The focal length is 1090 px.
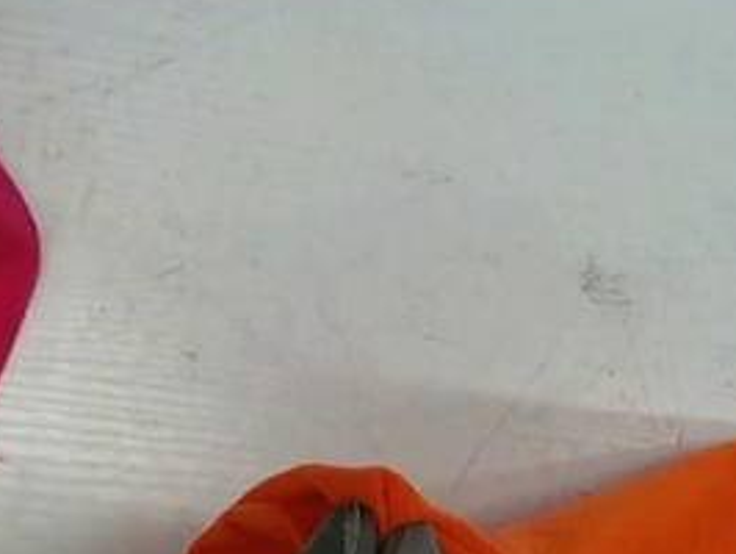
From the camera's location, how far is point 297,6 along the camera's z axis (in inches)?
12.95

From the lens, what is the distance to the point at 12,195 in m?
0.283

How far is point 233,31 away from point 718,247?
16.9cm

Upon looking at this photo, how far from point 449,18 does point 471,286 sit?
8.3 cm

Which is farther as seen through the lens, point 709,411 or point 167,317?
point 709,411

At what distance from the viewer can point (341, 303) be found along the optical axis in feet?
1.037

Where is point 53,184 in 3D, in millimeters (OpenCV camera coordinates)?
(-83, -24, 298)

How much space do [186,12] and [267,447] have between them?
0.123 meters

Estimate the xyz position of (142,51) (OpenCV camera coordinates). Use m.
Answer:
(-0.062, -0.061, 0.312)

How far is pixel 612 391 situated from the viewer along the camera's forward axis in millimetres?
337

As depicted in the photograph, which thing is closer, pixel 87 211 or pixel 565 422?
pixel 87 211

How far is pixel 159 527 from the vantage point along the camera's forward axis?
0.288 m

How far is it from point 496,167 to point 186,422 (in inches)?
4.83

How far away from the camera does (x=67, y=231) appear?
29.7 cm

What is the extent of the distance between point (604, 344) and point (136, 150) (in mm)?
151

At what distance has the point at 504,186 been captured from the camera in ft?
1.114

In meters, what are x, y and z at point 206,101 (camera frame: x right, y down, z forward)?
(-0.045, -0.048, 0.315)

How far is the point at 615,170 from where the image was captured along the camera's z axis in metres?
0.353

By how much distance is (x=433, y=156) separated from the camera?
334 millimetres
